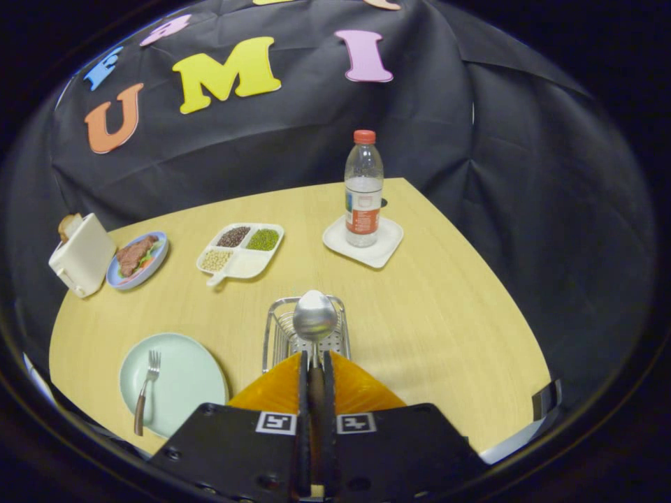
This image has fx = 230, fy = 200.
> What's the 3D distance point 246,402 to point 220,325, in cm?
~26.4 cm
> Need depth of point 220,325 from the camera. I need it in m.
~0.293 m
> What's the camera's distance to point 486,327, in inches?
~10.5 in
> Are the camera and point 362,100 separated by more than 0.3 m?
yep
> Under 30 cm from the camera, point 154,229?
nope
